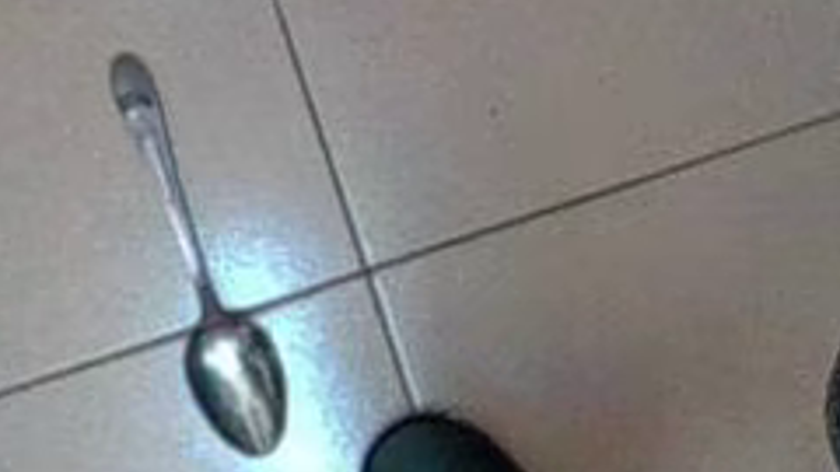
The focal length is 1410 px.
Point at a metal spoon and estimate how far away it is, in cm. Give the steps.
Location: (229, 379)
Endpoints: (111, 64), (268, 456)
Size in the image = √((268 - 111)² + (456 - 64)²) = 422 px
Physical size ≈ 19.6 cm
Distance from the camera = focal length × physical size / size in the image = 1410 × 19.6 / 422 = 65.5 cm
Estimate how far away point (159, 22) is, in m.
0.66
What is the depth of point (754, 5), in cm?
63.6
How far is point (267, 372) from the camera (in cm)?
65.3
